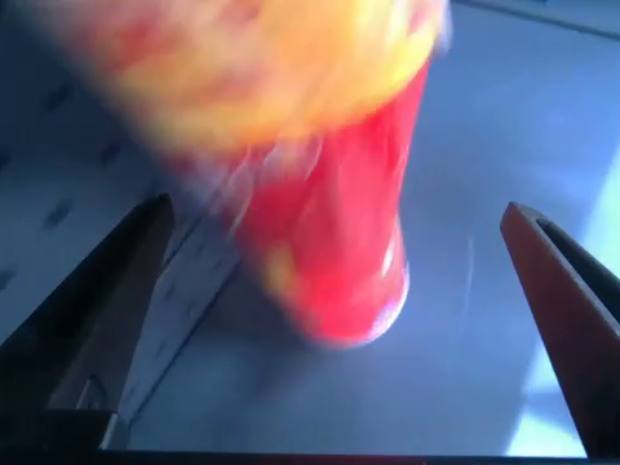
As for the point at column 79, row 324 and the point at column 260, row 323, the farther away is the point at column 260, row 323.
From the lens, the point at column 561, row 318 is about 96 mm away.
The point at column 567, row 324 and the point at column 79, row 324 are 101 mm apart.
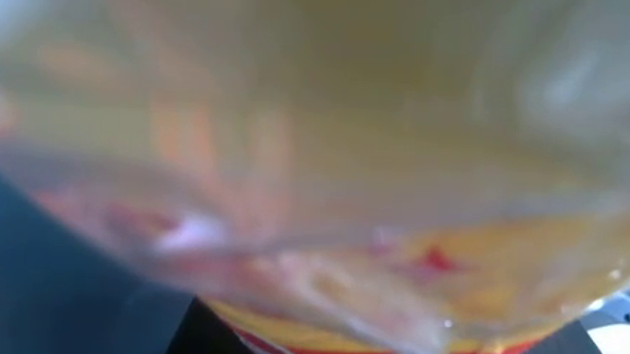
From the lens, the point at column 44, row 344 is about 249 mm away.
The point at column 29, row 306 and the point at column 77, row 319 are 28 mm apart.
